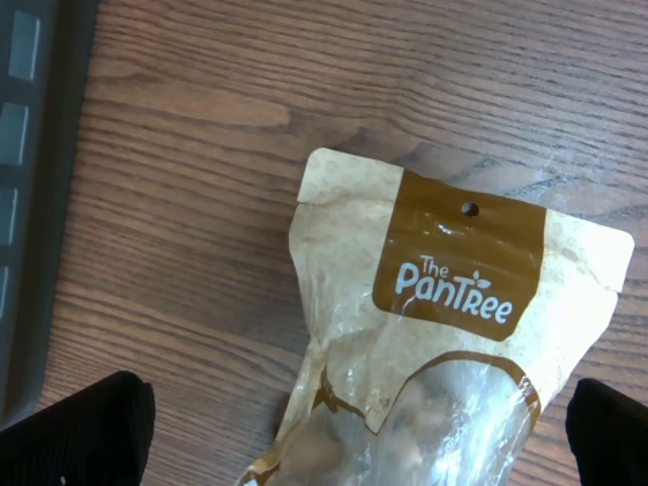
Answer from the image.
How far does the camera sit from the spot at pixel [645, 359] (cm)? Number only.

19.8

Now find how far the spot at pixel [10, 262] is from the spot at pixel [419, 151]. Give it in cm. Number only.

19.7

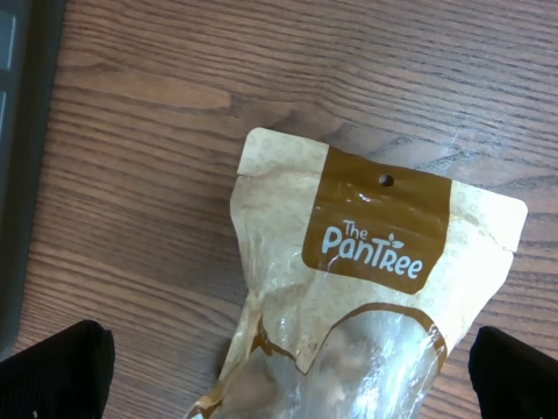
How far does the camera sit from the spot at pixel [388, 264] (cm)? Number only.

18.4

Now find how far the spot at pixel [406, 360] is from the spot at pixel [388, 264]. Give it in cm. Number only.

5.8

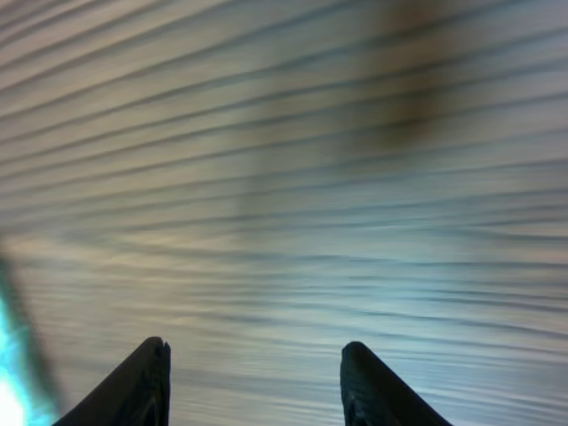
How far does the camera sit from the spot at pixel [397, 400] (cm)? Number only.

6.6

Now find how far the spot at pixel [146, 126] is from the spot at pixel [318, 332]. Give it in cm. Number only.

9.7

